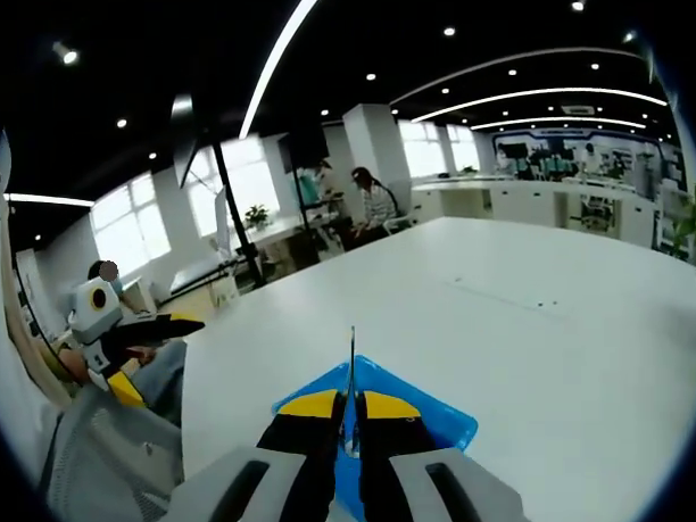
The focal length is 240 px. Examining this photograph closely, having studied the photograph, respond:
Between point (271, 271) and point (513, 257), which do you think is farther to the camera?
point (271, 271)

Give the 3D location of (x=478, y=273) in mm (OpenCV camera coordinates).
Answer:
(299, 25, 494)

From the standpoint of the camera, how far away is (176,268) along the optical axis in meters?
3.444

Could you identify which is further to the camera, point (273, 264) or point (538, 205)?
point (273, 264)

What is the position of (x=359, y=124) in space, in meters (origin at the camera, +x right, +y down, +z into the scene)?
(0.200, -2.311, 3.582)

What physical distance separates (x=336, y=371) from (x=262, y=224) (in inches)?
116.24

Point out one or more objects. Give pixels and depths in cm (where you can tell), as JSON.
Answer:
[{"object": "container", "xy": [441, 422], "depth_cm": 16.8}, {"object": "tweezers", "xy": [350, 377]}]

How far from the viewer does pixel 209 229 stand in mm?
3674

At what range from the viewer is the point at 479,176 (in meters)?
4.127

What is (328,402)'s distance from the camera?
84 mm

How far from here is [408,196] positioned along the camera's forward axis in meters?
2.229

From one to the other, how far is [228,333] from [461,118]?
6696mm

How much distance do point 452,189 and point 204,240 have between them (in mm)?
3984

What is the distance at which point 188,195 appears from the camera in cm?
339.5

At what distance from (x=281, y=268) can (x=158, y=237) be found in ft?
8.337

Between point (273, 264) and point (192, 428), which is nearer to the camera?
point (192, 428)

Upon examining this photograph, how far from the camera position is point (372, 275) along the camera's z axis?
62.3 cm

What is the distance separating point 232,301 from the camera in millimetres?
617
